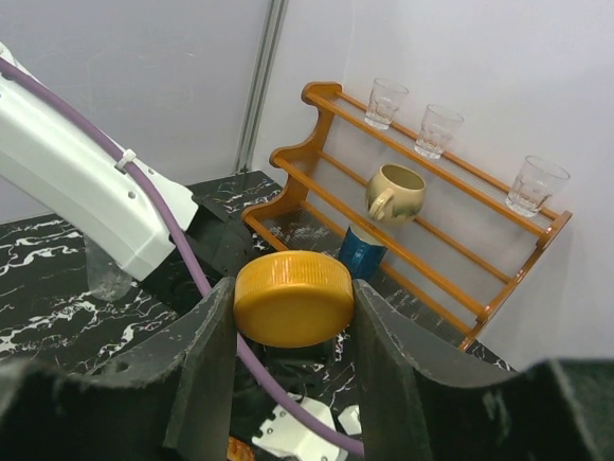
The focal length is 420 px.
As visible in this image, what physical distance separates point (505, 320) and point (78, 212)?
2.406ft

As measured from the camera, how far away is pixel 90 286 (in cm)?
62.5

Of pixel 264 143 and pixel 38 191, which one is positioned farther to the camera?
pixel 264 143

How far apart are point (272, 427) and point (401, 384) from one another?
1.094 feet

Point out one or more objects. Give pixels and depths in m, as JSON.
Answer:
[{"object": "orange cap", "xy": [293, 297], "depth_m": 0.119}]

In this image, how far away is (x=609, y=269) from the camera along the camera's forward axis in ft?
2.06

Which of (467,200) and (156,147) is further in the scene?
(156,147)

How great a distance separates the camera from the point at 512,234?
700mm

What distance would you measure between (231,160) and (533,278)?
755 mm

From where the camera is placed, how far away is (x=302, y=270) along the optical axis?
0.391 feet

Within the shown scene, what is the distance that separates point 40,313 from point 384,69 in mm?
706

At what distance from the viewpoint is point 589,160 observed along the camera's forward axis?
60.6 centimetres

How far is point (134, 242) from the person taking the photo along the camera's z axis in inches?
10.75

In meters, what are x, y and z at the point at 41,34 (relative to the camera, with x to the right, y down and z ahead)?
(-0.419, -0.310, 0.643)

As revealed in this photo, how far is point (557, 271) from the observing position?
67.7 centimetres

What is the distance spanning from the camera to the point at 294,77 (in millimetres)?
938

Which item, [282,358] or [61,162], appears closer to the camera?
[61,162]

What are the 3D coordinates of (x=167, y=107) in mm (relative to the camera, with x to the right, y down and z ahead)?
(-296, -261, 874)
